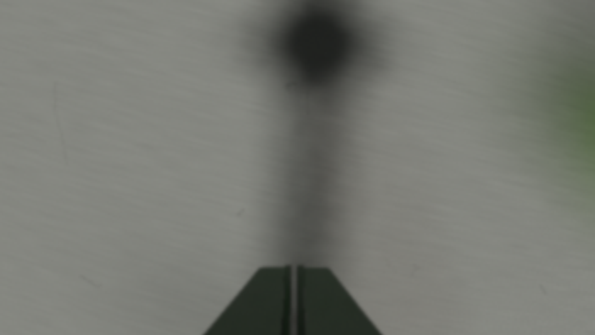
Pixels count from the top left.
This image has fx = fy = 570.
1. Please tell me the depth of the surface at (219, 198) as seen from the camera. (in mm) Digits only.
183
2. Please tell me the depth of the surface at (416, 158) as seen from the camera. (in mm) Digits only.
175
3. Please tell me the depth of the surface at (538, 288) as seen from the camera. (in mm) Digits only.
192
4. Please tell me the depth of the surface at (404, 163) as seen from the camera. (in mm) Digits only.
176
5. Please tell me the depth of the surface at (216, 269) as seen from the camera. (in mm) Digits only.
192
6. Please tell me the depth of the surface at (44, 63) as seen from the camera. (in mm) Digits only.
169
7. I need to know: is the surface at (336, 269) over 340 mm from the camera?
no
